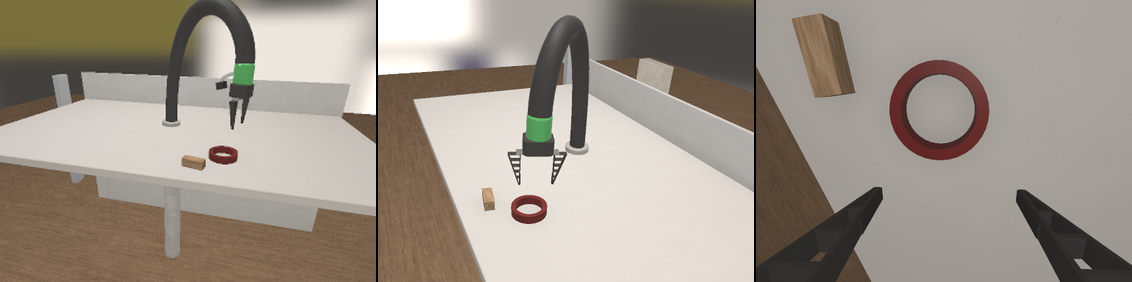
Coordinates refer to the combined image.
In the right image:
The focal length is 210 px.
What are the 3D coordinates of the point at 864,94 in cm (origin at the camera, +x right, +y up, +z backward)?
(-8.8, 5.2, -22.8)

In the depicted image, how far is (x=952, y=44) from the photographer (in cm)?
21.0

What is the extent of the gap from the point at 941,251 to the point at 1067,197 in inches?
6.89

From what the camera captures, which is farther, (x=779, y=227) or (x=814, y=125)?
(x=779, y=227)

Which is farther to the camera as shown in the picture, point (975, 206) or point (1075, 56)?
point (975, 206)

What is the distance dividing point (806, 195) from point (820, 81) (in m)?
1.305

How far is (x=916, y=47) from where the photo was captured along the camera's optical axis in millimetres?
213

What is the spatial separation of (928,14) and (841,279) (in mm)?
1736

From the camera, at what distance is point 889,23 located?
0.682 feet

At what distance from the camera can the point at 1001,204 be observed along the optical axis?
0.835ft

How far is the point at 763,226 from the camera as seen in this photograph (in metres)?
1.301

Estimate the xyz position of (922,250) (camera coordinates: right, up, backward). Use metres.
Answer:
(-0.029, -0.149, -0.278)

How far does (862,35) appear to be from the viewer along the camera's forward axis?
8.35 inches

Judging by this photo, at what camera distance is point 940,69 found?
194mm

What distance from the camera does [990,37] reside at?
8.14 inches

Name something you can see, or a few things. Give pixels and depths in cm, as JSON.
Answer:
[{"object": "block", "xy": [823, 55], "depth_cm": 19.2}]

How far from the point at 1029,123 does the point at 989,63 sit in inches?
3.12
